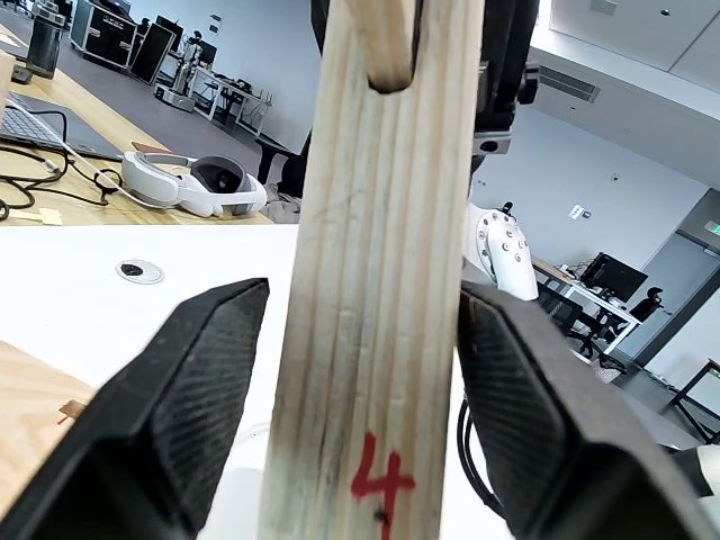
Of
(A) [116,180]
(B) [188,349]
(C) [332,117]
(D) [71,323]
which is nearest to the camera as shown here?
(B) [188,349]

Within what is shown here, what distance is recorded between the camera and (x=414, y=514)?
2.92 inches

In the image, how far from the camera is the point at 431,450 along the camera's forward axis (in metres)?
0.075

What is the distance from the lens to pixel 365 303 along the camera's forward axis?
80 mm

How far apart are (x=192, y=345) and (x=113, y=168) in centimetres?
86.4

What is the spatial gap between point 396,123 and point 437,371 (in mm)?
60

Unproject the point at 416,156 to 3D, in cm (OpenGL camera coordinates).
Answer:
(1.4, 2.9, -8.2)

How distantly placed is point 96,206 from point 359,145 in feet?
2.193

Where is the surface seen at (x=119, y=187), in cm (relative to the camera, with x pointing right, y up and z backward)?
(-46.6, 17.8, -67.1)

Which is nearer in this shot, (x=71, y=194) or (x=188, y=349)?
(x=188, y=349)

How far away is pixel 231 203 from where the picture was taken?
0.744 metres

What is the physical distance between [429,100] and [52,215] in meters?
0.625

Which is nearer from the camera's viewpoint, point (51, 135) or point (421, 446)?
point (421, 446)

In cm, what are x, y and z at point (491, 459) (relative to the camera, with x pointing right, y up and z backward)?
(2.8, -3.8, -7.2)

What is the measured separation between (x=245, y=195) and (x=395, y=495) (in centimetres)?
77.2

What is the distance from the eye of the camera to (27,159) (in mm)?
592

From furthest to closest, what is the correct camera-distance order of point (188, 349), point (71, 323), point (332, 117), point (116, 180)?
point (116, 180)
point (71, 323)
point (332, 117)
point (188, 349)

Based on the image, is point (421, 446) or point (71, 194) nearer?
point (421, 446)

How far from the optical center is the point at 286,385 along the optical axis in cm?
8.2

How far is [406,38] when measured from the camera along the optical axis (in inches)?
2.92

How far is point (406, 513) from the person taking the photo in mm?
74

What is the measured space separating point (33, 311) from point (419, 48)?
17.57 inches

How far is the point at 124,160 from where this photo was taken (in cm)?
64.3
